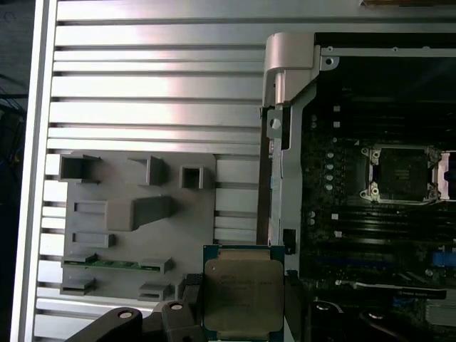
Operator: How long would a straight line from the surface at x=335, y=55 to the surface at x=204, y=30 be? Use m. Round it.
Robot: Measured in 3D, the distance from the surface at x=335, y=55 to the surface at x=204, y=30 is 0.25 m.
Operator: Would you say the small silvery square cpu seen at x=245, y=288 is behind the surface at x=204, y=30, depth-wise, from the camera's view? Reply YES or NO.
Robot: NO
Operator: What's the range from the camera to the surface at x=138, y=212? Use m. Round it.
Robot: The depth of the surface at x=138, y=212 is 0.27 m.
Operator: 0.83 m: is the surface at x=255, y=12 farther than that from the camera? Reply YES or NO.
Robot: NO
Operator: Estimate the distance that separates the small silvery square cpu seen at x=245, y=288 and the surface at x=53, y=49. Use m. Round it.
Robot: The surface at x=53, y=49 lies at a distance from the small silvery square cpu seen at x=245, y=288 of about 0.47 m.
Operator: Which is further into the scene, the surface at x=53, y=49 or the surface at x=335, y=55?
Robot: From the camera's viewpoint, the farther of the surface at x=53, y=49 and the surface at x=335, y=55 is the surface at x=53, y=49.
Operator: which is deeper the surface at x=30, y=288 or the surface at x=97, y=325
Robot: Of the surface at x=30, y=288 and the surface at x=97, y=325, the more distant from the viewpoint is the surface at x=30, y=288.
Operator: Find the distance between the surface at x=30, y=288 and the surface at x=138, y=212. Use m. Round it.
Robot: The 3D distance between the surface at x=30, y=288 and the surface at x=138, y=212 comes to 0.29 m.
